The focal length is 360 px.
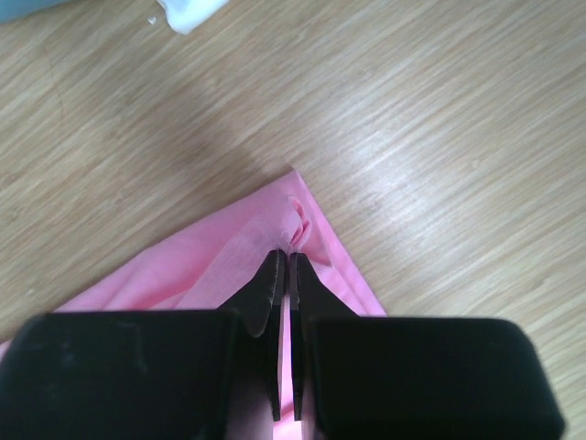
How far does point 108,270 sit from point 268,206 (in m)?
0.097

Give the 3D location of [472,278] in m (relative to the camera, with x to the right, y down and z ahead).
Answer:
(0.107, 0.035, 0.214)

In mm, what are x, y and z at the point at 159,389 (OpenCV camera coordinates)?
(-12, 14, 30)

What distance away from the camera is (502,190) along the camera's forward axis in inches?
7.90

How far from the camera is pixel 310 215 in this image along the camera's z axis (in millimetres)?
194

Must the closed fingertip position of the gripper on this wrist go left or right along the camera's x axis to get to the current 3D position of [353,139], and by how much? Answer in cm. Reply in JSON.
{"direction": "right", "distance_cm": 3.4}

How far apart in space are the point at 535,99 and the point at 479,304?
0.397 feet

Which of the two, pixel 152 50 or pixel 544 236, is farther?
pixel 544 236

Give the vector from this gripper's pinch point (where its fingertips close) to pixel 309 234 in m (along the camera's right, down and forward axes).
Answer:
(0.011, -0.010, 0.044)

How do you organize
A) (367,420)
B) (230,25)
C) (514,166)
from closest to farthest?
1. (367,420)
2. (230,25)
3. (514,166)

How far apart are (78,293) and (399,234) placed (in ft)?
0.608

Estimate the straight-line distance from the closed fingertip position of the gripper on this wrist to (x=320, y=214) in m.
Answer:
0.054

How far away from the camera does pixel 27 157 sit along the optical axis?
181 mm

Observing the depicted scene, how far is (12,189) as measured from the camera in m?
0.184

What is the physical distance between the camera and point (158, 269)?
195mm

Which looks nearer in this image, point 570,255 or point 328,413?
point 328,413

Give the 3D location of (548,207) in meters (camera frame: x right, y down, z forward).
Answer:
(0.147, -0.007, 0.205)

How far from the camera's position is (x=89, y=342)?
3.3 centimetres

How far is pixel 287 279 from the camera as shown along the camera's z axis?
11.8cm

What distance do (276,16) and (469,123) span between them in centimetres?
11.3

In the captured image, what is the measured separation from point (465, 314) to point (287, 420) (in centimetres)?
13.0

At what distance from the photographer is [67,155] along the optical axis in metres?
0.182

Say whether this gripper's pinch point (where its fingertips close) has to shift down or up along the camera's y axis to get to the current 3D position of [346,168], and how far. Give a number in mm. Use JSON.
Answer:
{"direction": "up", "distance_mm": 45}

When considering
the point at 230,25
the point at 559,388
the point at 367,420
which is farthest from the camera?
the point at 559,388

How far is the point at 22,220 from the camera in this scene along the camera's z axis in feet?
0.619

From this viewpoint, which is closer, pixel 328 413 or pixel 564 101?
pixel 328 413

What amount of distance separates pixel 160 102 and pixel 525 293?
0.237 meters
